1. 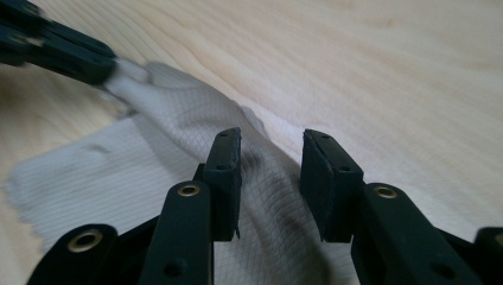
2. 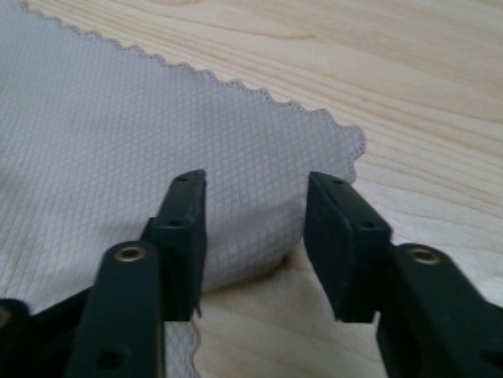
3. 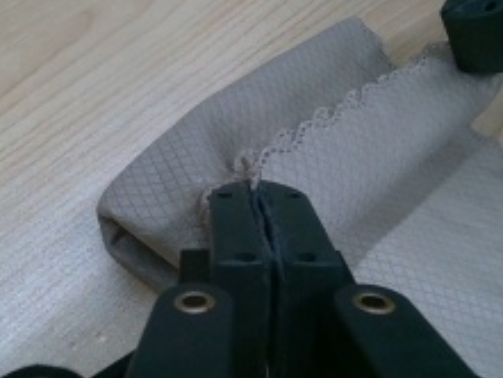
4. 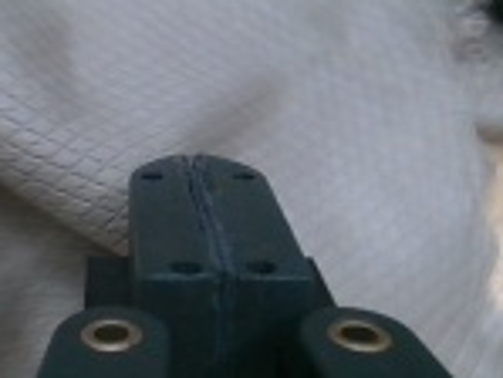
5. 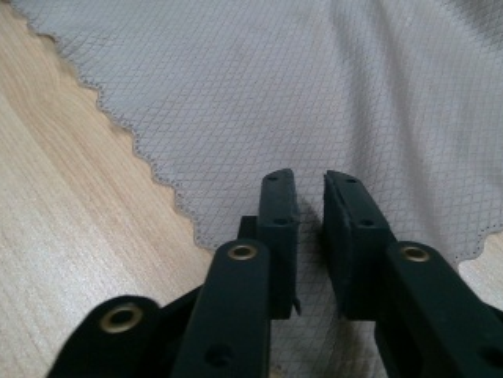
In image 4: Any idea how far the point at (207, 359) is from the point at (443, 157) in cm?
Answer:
~6.8 cm
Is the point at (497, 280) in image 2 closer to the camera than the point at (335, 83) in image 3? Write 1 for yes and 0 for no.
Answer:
1
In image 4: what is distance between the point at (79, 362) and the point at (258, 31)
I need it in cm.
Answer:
~7.9 cm
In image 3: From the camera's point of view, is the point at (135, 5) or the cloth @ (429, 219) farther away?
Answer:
The point at (135, 5)
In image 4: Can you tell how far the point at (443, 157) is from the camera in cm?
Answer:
~13.0 cm
